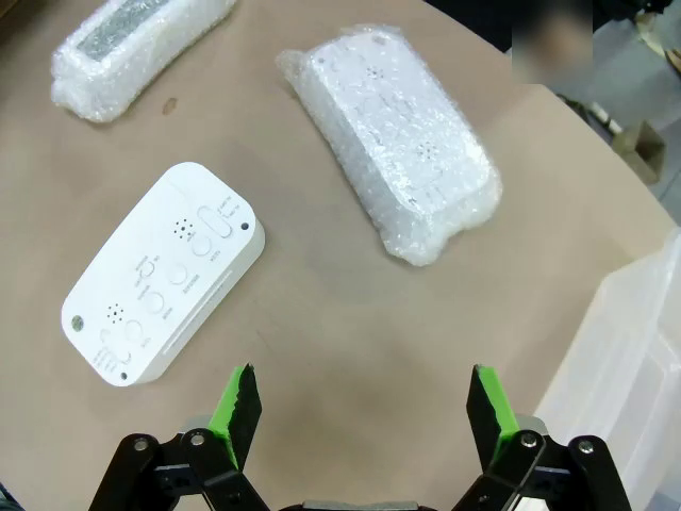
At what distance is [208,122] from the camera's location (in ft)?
0.883

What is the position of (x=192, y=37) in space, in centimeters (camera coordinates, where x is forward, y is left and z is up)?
(26.7, 12.4, 18.9)

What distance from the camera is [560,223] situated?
286 millimetres

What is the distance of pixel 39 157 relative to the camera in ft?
0.822

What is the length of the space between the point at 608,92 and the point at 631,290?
1.765 m

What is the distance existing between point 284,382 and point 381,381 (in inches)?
2.54

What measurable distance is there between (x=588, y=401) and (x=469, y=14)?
1.559 ft

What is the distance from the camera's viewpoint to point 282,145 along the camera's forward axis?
0.272m

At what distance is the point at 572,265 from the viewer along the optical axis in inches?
11.07

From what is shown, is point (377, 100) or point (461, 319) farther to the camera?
point (461, 319)

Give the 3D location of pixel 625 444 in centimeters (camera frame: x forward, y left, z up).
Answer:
(26.0, -26.4, -16.7)

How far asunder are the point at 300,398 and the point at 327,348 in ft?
0.125

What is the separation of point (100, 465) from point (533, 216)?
1.272 feet

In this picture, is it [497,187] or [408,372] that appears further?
[408,372]

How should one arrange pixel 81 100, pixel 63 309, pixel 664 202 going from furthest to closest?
pixel 664 202 → pixel 81 100 → pixel 63 309

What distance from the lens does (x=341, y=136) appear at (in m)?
0.241

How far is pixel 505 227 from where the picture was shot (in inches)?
10.99

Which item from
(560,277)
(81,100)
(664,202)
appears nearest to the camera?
(81,100)

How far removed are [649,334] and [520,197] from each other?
0.154m

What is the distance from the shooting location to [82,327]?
19.1 centimetres

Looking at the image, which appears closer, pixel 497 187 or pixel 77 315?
pixel 77 315

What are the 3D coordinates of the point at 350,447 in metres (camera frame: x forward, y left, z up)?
(0.242, -0.006, -0.123)

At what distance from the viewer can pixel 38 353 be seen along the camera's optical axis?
8.93 inches
